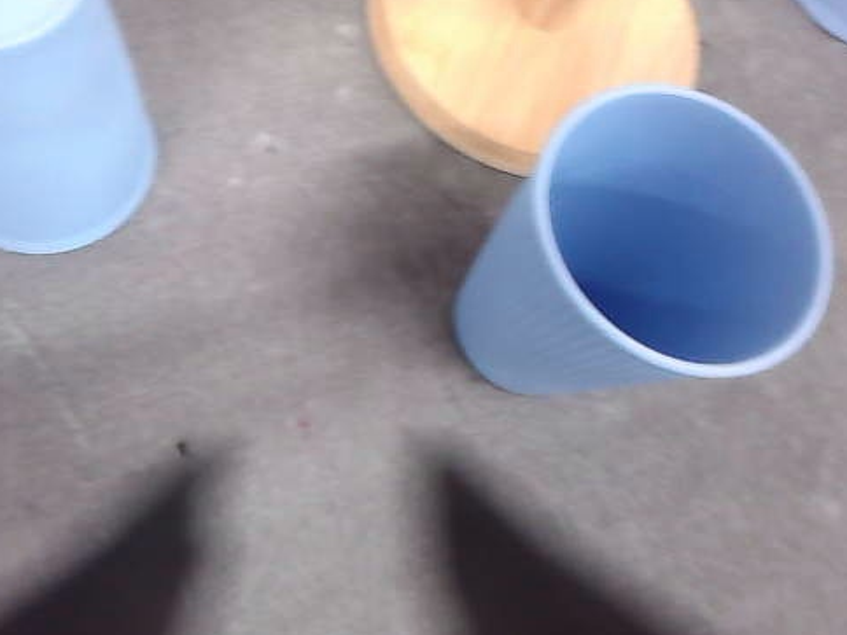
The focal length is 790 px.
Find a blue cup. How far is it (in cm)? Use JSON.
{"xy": [660, 249], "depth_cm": 27.7}
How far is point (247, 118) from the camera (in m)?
0.330
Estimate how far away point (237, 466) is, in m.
0.280
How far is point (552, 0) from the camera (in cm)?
33.5
